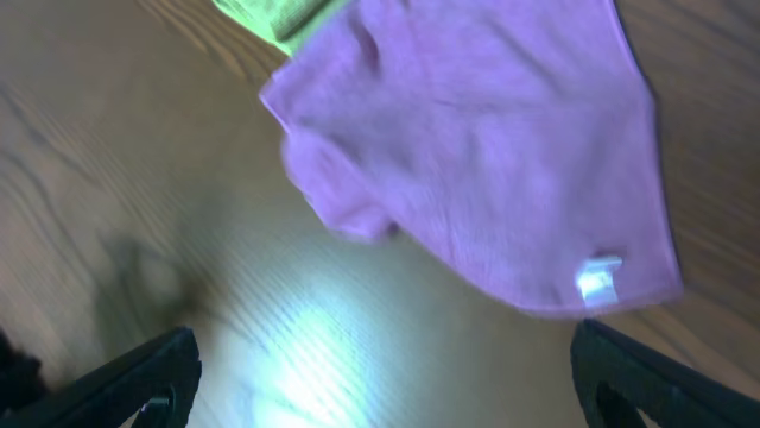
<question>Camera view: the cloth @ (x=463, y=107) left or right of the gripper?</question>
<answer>Right, I think.</answer>
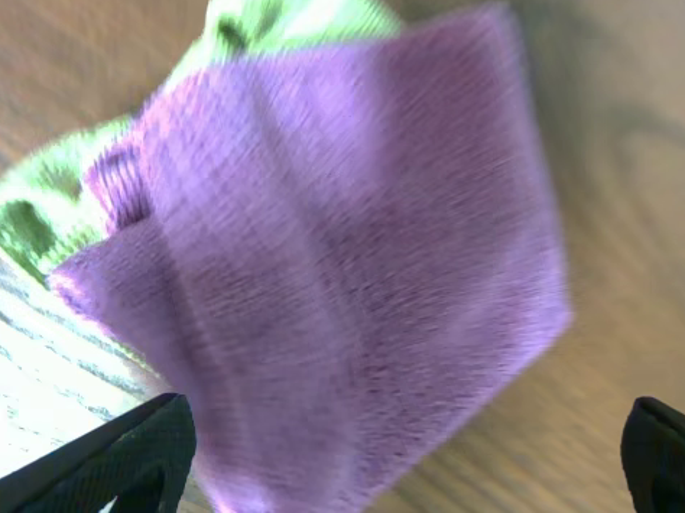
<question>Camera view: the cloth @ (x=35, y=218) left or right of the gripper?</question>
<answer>Left, I think.</answer>
